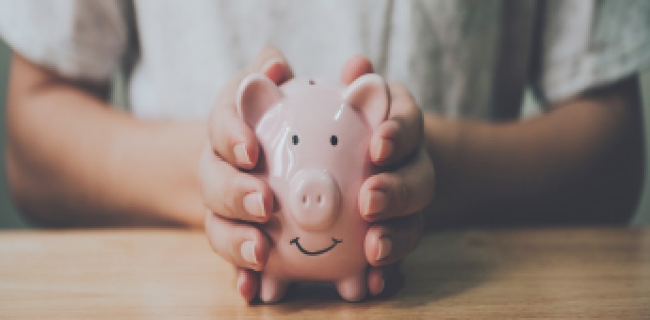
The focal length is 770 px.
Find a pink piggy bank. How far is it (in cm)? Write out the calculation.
Location: (315, 176)
Edge pixels: (313, 80), (317, 279)
Apparent size = sqrt((317 - 313)^2 + (279 - 80)^2) = 199 px
Physical size: about 8.0 cm
Distance = focal length * physical size / apparent size = 770 * 8.0 / 199 = 31.0 cm
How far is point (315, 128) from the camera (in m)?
0.31
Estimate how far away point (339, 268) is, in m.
0.32
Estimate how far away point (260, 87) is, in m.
0.31
